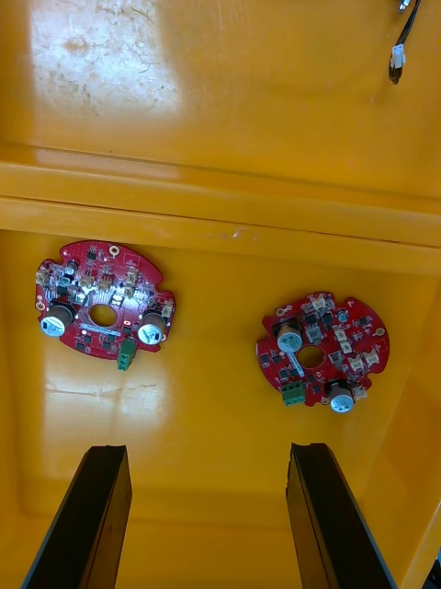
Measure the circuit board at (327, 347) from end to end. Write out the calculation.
Real size ≈ 9.1 cm
Edge pixels: (257, 354), (389, 341)
Apparent size = √((389 - 257)² + (354 - 341)²) = 133 px
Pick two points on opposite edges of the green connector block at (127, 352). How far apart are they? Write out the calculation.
Real size ≈ 2.1 cm
Edge pixels: (123, 370), (130, 340)
Apparent size = √((130 - 123)² + (370 - 340)²) = 31 px
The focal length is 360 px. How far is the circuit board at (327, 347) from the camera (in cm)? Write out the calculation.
Distance from the camera = focal length × real size / apparent size = 360 × 9.1 / 133 = 24.6 cm
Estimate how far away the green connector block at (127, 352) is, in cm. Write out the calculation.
Distance from the camera = focal length × real size / apparent size = 360 × 2.1 / 31 = 24.4 cm
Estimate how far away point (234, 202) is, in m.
0.166
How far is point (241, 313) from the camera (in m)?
0.253
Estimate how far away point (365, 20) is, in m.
0.196
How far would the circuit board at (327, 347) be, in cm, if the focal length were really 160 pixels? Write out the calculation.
Distance from the camera = focal length × real size / apparent size = 160 × 9.1 / 133 = 10.9 cm
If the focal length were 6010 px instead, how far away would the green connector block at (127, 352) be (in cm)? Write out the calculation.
Distance from the camera = focal length × real size / apparent size = 6010 × 2.1 / 31 = 407.1 cm
